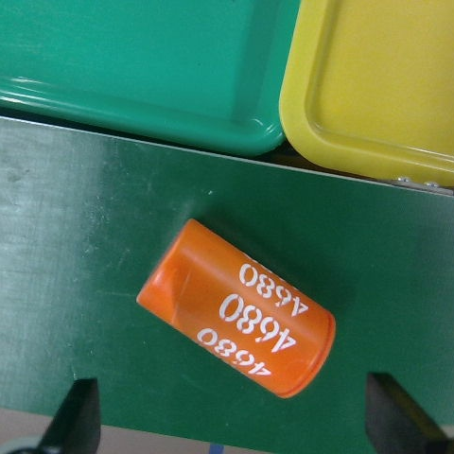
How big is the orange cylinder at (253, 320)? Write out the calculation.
Real size ≈ 8.3 cm
Endpoints: (163, 259), (321, 366)
Apparent size = √((321 - 163)² + (366 - 259)²) = 191 px
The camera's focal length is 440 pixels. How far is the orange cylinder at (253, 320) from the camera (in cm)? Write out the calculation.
Distance from the camera = focal length · real size / apparent size = 440 · 8.3 / 191 = 19.1 cm
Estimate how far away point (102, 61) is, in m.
0.275
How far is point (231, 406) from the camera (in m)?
0.228
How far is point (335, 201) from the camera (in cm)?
21.6
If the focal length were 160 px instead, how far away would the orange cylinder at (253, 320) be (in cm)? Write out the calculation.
Distance from the camera = focal length · real size / apparent size = 160 · 8.3 / 191 = 7.0 cm
